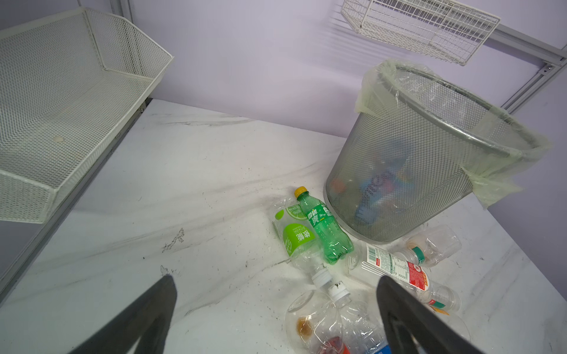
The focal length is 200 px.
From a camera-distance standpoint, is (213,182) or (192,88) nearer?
(213,182)

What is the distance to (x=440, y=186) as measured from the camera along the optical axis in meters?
0.309

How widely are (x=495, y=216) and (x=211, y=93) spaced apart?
1054 mm

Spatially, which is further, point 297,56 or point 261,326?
point 297,56

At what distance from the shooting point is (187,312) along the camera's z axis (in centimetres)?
29.2

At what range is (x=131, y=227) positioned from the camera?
0.349 metres

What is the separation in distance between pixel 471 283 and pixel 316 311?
15.72 inches

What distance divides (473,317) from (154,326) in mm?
587

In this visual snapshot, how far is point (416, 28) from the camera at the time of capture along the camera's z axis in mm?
522

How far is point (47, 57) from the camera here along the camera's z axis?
28.1cm

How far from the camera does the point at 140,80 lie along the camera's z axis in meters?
0.397

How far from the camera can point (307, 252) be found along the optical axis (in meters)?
0.346

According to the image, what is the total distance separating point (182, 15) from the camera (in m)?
0.491

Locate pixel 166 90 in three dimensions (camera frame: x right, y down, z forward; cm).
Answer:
(-34.2, -24.1, 61.1)

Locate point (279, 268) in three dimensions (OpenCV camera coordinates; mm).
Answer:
(2, 161, 366)

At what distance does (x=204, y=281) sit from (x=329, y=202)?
308 millimetres
